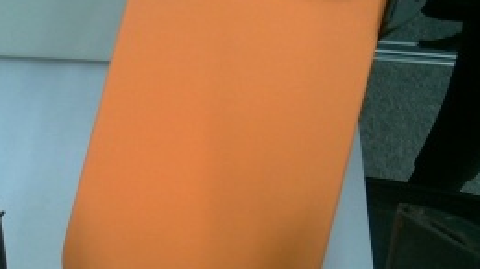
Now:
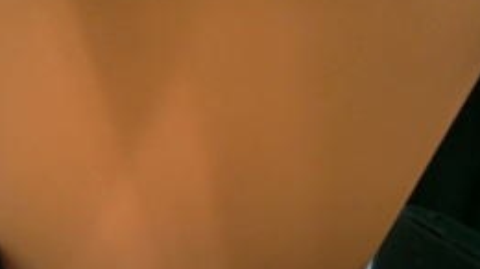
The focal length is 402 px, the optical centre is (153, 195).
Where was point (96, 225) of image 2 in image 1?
[147, 244]
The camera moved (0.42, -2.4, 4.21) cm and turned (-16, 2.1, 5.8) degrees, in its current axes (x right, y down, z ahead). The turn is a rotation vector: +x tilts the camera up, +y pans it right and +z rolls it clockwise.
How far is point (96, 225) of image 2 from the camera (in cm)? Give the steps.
Match in image 1: (147, 244)
Lens distortion: small
Without the rotation = (147, 244) rotated by (16, -2.1, -5.8) degrees = (131, 132)
Shift in y = 132 − 225 = -93 px
Pixels from centre = 132 − 195 = -63 px
Depth = (focal length × move down − pixels from centre × move ahead) / shift = (402 × (-2.4) − (-63) × 4.21) / (-93) = (-964.8 − (-265.23)) / (-93) = -699.57 / (-93) = 7.5 cm
